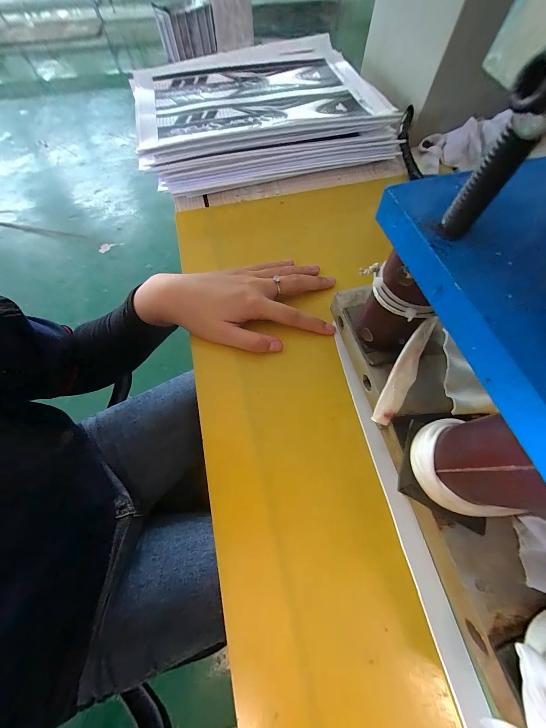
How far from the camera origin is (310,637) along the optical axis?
163mm

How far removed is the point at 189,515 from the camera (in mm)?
409

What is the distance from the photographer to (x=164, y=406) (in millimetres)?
447

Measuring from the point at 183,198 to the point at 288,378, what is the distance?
294 mm

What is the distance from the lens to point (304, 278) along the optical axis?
0.257m

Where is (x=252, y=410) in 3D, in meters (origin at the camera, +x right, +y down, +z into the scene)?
(-0.019, 0.044, 0.237)

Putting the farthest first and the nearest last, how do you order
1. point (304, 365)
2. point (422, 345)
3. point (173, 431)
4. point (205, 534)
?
point (173, 431)
point (205, 534)
point (304, 365)
point (422, 345)

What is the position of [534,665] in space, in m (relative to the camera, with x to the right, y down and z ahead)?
(0.108, 0.124, 0.103)

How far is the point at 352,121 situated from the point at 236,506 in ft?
1.487

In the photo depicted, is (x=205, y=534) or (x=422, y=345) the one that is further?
(x=205, y=534)

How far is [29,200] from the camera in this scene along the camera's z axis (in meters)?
1.787

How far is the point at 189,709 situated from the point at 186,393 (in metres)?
0.941

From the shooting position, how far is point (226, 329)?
0.230 m

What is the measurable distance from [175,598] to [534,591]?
370 mm

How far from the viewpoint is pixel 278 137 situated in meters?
0.302

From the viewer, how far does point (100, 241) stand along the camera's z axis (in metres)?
1.542

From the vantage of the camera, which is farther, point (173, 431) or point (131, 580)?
point (173, 431)

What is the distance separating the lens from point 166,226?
149.0 centimetres

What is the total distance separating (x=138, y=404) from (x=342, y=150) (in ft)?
1.693

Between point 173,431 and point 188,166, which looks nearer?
point 188,166

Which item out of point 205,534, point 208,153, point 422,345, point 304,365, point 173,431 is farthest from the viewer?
point 173,431

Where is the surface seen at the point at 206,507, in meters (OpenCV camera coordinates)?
(-0.114, 0.243, 0.422)

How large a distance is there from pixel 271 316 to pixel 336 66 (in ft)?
1.558
